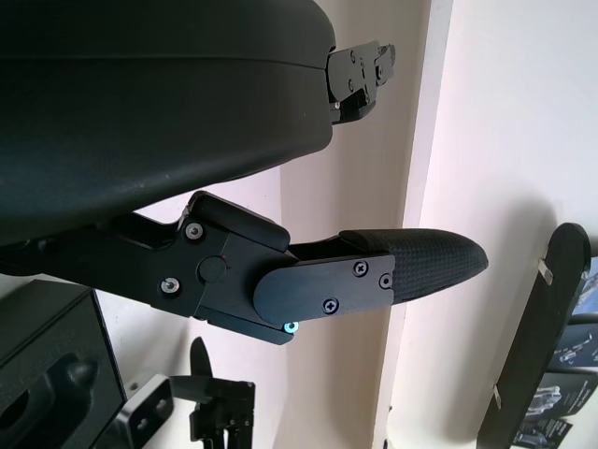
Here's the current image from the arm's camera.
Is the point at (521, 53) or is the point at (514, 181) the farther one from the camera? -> The point at (514, 181).
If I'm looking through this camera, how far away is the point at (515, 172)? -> 71.2 centimetres.
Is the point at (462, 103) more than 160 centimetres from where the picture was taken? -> No.
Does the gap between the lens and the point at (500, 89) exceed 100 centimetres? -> No.
